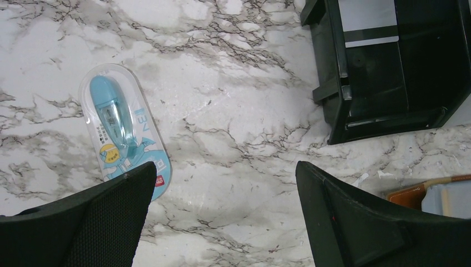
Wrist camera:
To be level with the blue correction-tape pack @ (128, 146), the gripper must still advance 8.5cm.
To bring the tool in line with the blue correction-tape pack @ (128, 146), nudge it left.
